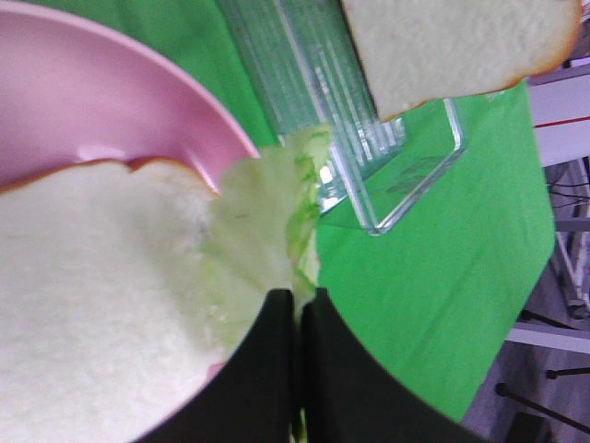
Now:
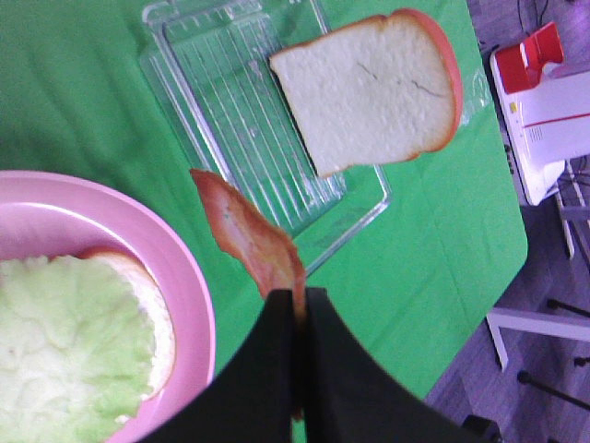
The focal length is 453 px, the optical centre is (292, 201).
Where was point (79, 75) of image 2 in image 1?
out of view
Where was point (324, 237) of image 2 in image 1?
[397, 185]
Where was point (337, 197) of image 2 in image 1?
[396, 147]
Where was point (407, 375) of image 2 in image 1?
[461, 363]
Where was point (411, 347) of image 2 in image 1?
[464, 331]
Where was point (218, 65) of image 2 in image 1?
out of view
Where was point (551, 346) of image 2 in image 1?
[525, 360]
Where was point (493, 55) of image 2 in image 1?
hidden
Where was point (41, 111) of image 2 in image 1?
out of view
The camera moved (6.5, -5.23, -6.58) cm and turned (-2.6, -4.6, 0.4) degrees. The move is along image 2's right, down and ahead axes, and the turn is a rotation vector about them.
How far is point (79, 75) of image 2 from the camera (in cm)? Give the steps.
In image 1: out of view, so can't triangulate
Depth ≈ 26.8 cm
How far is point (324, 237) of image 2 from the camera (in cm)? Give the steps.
In image 1: (397, 185)
Lens distortion: small
Without the rotation = (397, 185) rotated by (2.6, 4.6, -0.4) degrees = (436, 163)
Parallax in x = 436 − 324 = 112 px
Pixels from centre = 436 − 292 = 144 px
Depth = (focal length × move right − pixels from centre × move ahead) / parallax = (453 × 6.5 − 144 × (-6.58)) / 112 = (2944.5 − (-947.52)) / 112 = 3892.02 / 112 = 34.8 cm
